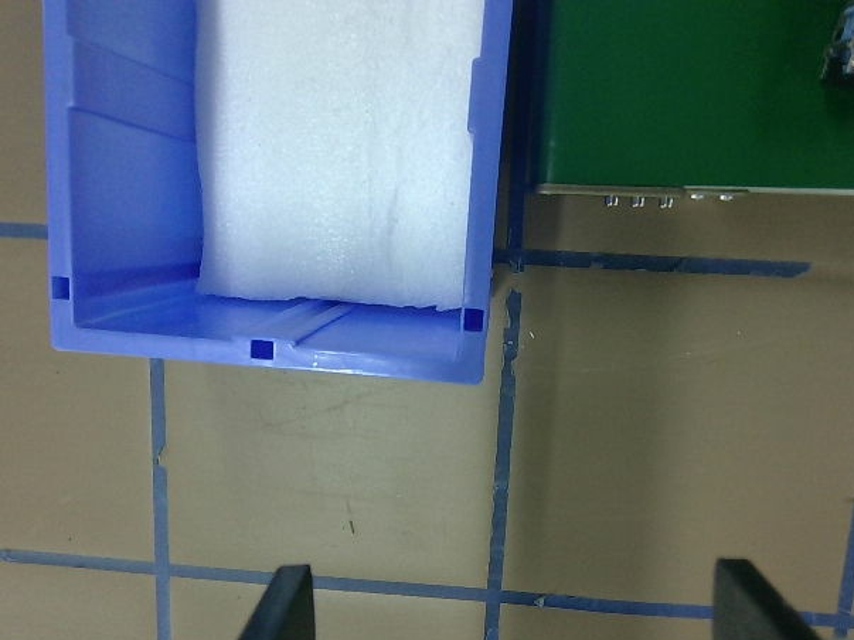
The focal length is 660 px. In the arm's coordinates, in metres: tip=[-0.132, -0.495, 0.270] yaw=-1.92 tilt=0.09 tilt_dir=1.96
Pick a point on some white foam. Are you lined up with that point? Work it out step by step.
White foam: at (332, 102)
Spot straight below the gripper: (504, 361)
Error right in the image ≈ -0.104 m
Error up in the image ≈ 0.160 m
Image right, in the arm's axes = (cos(yaw), sin(yaw)) = (cos(-1.92), sin(-1.92)) = (-0.342, -0.940)
Image up, in the arm's axes = (-sin(yaw), cos(yaw)) = (0.940, -0.342)
Move = error right × image right + error up × image up = -0.104 × (-0.342, -0.940) + 0.160 × (0.940, -0.342) = (0.186, 0.043) m
Goal = tip + move = (-0.132, -0.495) + (0.186, 0.043) = (0.054, -0.452) m
Distance to move = √(0.186² + 0.043²) = 0.191 m
Lined up (within 0.02 m)? 0.191 ≥ 0.02, so no
